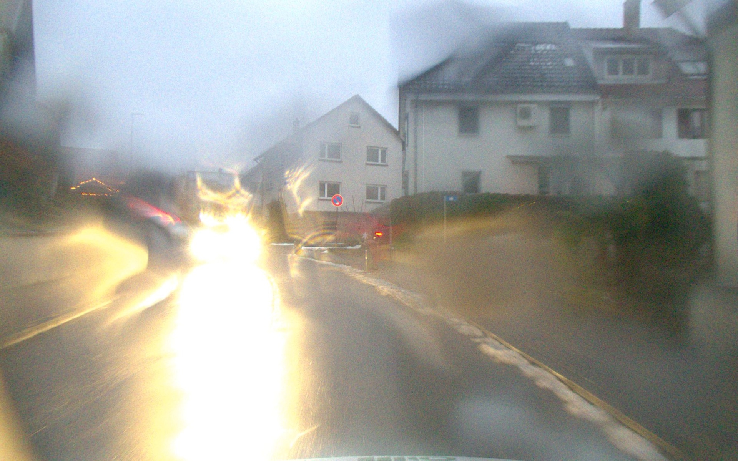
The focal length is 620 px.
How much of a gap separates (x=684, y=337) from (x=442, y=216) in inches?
532

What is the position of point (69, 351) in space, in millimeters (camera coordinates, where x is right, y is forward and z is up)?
(-3803, 7723, -1482)

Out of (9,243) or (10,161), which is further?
(10,161)

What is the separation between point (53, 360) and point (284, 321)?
138 inches

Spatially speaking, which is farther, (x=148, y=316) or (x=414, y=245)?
(x=414, y=245)

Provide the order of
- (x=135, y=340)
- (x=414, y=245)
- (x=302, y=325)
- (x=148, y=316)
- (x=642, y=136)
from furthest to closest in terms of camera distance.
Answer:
(x=642, y=136), (x=414, y=245), (x=148, y=316), (x=302, y=325), (x=135, y=340)

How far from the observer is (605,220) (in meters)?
12.1

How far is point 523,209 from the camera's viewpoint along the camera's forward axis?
21030 millimetres

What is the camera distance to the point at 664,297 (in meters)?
9.46

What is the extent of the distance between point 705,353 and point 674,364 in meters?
0.57

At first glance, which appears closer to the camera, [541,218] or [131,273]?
[131,273]

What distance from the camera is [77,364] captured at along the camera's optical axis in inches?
275

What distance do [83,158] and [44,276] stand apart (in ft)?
164

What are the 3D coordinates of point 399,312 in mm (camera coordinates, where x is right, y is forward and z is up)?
(452, 11297, -1494)

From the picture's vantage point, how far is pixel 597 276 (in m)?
12.7

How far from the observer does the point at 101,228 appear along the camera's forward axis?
2045cm

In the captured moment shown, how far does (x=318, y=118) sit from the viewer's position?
162 feet

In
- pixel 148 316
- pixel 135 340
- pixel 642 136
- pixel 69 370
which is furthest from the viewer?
pixel 642 136

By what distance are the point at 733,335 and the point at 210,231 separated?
21427 millimetres

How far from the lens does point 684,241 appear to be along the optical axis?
44.1ft

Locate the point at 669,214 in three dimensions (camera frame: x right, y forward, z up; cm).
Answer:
(647, 1364, 25)

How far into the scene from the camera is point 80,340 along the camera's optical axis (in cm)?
854

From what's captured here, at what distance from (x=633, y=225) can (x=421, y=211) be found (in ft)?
34.4
